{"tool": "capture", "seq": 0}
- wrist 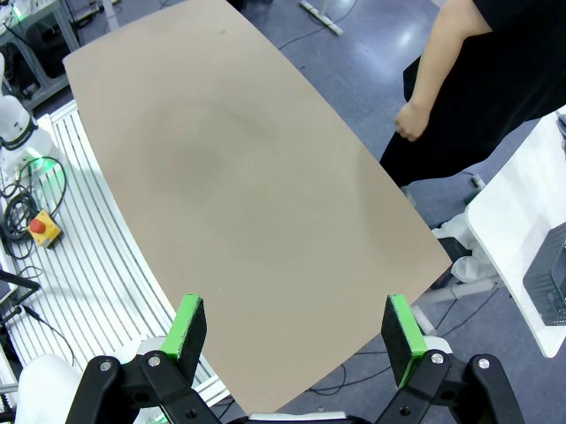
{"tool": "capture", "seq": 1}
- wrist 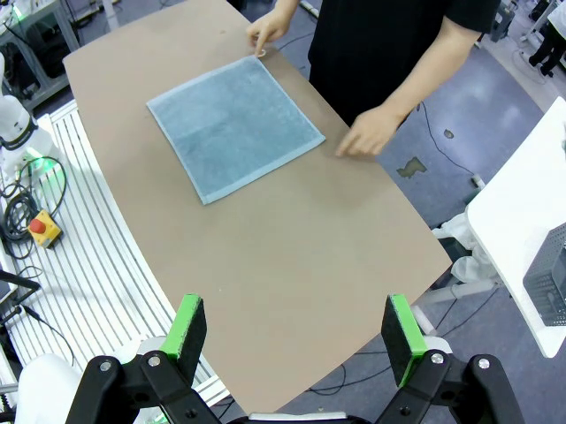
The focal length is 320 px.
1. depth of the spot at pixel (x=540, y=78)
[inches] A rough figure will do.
Roughly 104 inches
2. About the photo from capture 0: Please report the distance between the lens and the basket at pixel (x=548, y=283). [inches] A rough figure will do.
Roughly 25 inches
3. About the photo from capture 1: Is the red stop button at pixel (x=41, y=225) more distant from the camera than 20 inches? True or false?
True
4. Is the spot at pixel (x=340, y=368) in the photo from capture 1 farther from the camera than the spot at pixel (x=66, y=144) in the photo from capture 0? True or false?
True
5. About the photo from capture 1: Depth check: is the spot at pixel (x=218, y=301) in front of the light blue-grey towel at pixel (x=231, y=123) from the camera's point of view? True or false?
True
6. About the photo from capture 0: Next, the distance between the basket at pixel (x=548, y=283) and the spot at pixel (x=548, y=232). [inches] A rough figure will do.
Roughly 11 inches
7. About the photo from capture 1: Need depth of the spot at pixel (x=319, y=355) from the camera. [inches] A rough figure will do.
Roughly 24 inches
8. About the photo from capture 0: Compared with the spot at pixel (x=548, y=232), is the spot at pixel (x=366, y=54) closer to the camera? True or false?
False
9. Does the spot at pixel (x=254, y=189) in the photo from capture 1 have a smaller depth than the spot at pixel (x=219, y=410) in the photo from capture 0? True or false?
True
